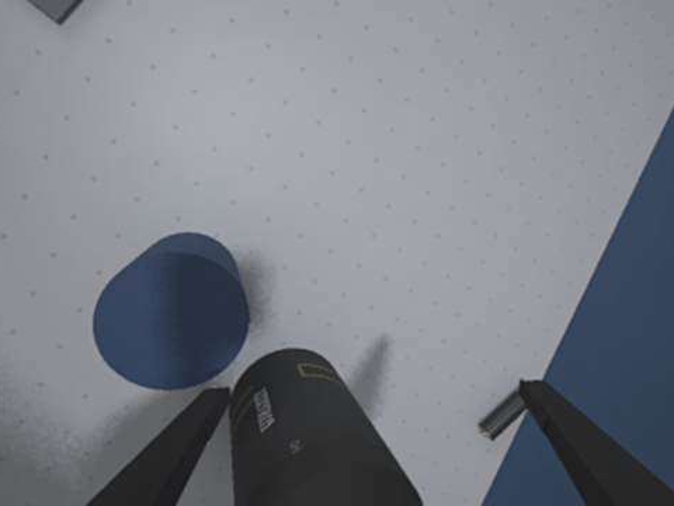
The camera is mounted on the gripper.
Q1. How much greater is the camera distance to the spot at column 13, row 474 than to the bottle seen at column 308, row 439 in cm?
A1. 5.7 centimeters.

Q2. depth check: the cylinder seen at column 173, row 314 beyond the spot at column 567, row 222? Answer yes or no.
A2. No.

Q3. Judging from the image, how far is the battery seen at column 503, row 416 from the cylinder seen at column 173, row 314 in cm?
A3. 24.5 centimeters.

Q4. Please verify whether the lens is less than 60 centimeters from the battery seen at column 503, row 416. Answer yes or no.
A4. Yes.

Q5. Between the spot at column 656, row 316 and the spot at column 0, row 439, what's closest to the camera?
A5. The spot at column 0, row 439.

